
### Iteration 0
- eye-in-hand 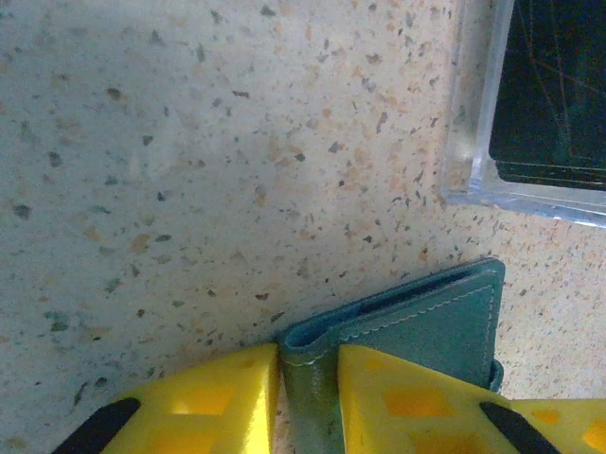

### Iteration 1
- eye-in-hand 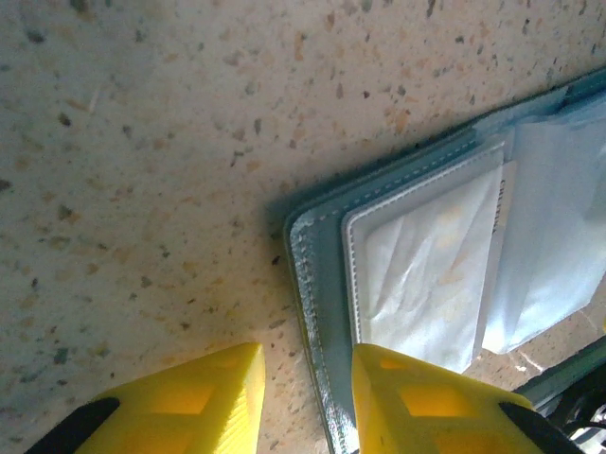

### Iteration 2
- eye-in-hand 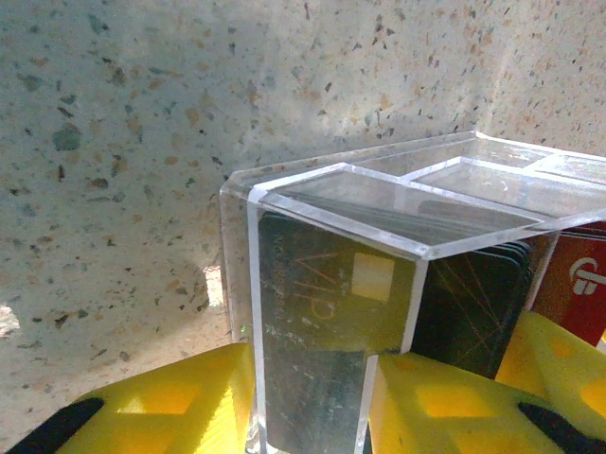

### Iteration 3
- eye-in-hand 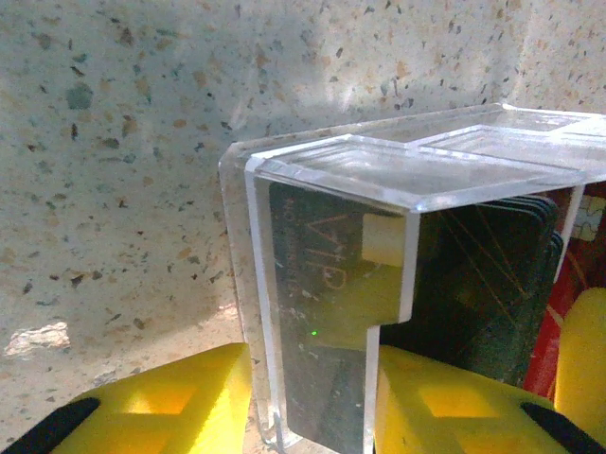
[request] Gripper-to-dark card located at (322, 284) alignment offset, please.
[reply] Shift it 0.1 inches right and 0.8 inches up.
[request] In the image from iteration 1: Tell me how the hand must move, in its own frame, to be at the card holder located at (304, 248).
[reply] The fingertips need to go 0.0 inches left, 1.3 inches up and 0.0 inches forward.
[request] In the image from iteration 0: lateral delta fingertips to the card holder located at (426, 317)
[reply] About 1.3 inches right, I think.
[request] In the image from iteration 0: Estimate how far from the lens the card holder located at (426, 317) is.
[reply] 3.9 inches.
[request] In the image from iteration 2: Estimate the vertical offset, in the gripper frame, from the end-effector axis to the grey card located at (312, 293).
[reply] Roughly 0.8 inches up.
